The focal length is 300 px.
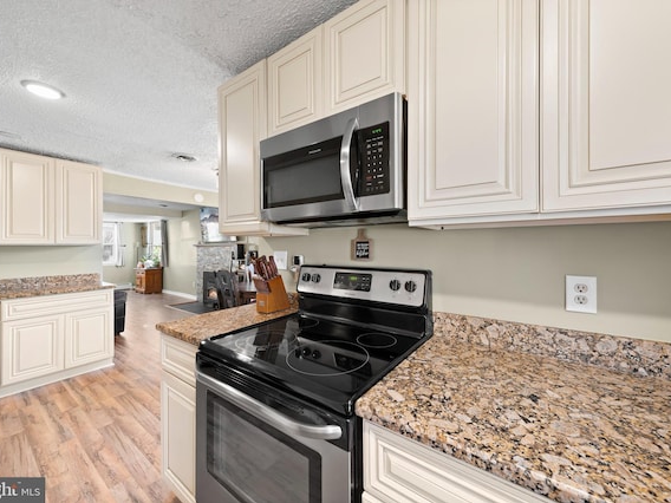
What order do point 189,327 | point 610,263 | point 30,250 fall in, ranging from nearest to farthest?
point 610,263
point 189,327
point 30,250

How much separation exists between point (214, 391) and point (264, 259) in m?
0.78

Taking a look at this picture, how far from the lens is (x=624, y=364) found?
90 centimetres

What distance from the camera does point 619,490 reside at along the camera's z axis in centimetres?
48

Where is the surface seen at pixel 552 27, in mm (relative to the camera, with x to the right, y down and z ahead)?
(564, -582, 781)

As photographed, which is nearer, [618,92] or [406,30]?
[618,92]

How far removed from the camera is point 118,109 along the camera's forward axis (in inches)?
84.9

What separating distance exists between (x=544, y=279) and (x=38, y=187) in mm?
4128

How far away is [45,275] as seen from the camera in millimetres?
3306

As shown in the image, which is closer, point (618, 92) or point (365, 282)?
point (618, 92)

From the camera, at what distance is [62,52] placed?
1521 millimetres

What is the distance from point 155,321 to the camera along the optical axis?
17.2 ft

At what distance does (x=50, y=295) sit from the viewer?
2891 millimetres

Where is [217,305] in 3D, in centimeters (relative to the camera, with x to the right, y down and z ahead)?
(-237, 109, 621)

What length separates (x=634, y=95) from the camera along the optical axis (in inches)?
27.0

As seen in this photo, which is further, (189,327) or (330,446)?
(189,327)

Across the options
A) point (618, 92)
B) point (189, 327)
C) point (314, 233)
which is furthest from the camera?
point (314, 233)

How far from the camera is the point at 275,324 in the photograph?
1.50m

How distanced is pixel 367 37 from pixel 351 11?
5.5 inches

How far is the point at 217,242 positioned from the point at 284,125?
603 cm

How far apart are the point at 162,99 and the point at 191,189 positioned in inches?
127

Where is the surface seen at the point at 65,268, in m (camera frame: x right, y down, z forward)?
(-3.02, 0.19, 3.47)

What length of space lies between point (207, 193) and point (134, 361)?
297 centimetres
